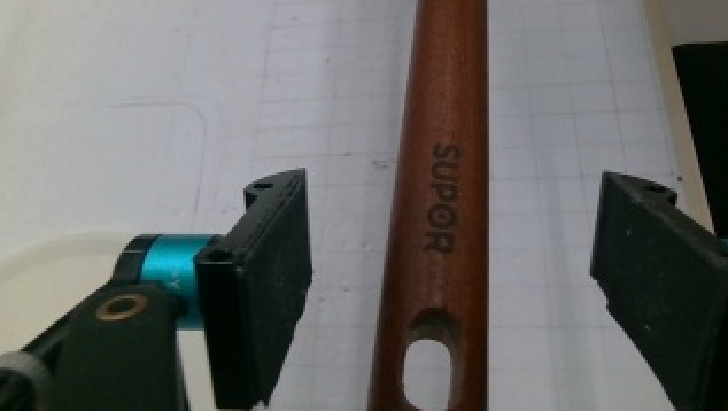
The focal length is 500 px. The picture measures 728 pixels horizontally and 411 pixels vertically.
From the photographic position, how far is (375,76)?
12.10 inches

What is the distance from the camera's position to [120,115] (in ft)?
1.114

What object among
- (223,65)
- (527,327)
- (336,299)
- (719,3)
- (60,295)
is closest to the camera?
(527,327)

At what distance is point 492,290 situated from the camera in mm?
251

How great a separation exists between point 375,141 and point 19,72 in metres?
0.272

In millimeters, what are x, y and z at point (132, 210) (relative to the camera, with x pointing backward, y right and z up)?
(-313, -139, -2)

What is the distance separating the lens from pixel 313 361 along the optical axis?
0.260m

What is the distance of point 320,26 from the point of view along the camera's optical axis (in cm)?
32.9

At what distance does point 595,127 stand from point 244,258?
0.247 metres

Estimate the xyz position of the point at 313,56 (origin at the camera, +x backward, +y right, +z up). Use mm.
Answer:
(-322, -32, 97)

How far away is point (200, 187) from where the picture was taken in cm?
30.8

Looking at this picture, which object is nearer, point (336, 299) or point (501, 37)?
point (336, 299)

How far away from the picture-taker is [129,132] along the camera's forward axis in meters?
0.333

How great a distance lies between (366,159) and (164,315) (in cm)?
22.6

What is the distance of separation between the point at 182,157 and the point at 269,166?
2.33 inches

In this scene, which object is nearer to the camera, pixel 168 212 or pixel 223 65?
pixel 168 212

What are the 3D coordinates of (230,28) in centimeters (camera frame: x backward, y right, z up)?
(-34.5, -9.1, 12.2)

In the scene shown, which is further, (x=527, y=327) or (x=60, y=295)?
(x=60, y=295)

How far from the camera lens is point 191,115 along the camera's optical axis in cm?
32.7

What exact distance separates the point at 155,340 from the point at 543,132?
25.0cm

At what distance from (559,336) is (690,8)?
3.547 ft

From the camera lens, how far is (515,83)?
0.286m

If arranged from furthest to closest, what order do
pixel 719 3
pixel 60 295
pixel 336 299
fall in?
1. pixel 719 3
2. pixel 60 295
3. pixel 336 299
